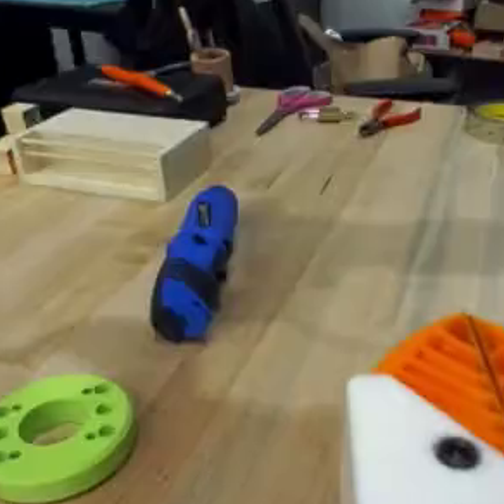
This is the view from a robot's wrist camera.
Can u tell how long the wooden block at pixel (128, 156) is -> 0.210 m
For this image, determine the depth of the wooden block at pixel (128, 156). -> 0.652 m
